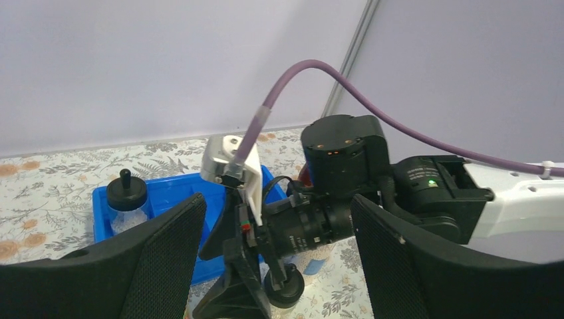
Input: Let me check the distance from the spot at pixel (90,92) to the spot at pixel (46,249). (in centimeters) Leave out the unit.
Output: 33.7
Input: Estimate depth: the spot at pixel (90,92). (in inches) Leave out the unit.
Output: 24.6
